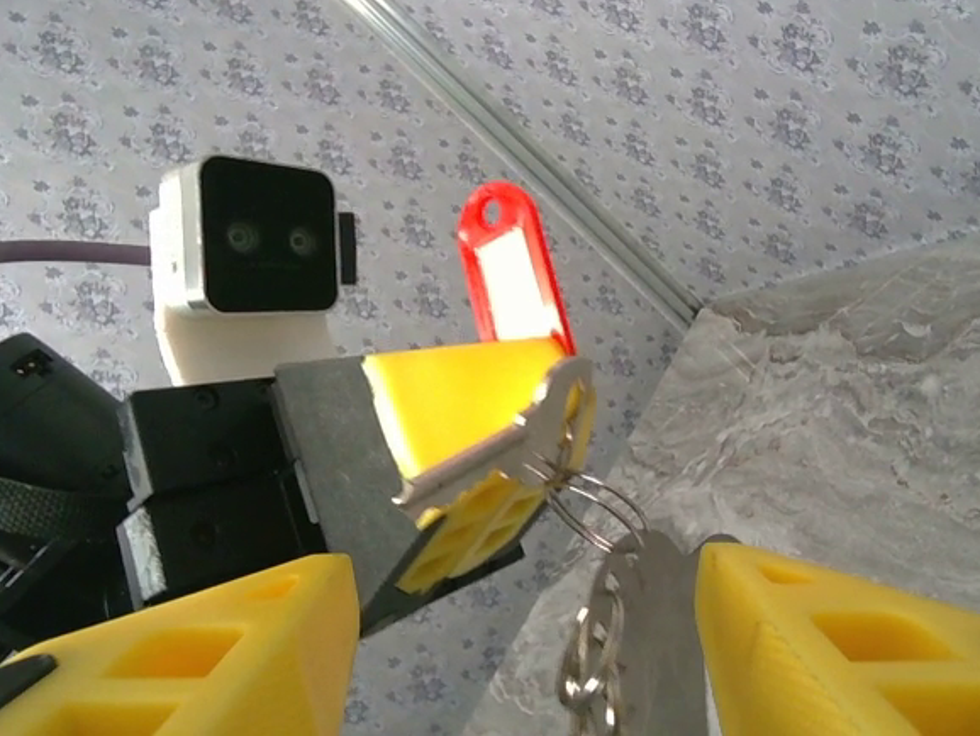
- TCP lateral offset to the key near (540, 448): 0.3 cm right
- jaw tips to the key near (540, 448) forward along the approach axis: 3.5 cm
